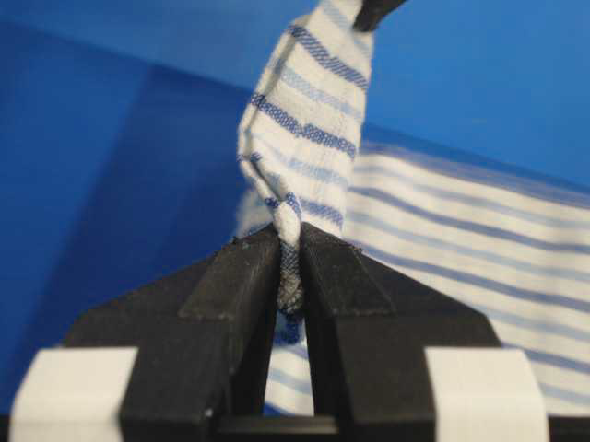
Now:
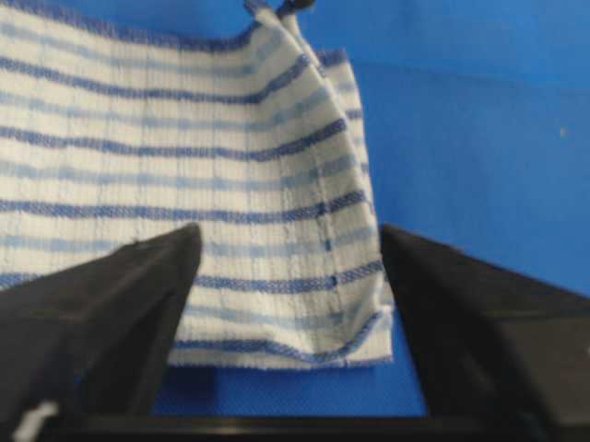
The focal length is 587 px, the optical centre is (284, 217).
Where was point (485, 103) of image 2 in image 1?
out of view
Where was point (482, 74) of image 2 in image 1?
out of view
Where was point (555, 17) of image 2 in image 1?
out of view
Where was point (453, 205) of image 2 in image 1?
out of view
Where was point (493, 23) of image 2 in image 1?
out of view
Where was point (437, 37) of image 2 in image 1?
out of view
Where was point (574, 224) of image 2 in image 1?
out of view
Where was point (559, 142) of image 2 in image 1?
out of view
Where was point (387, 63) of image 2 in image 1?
out of view
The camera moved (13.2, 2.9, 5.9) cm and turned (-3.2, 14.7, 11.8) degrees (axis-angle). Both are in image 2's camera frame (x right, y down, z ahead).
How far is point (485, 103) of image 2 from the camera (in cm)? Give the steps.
Same point in image 1: out of view, so can't triangulate
Depth: about 27.6 cm
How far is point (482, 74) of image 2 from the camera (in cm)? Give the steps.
Same point in image 1: out of view, so can't triangulate
Depth: about 28.4 cm
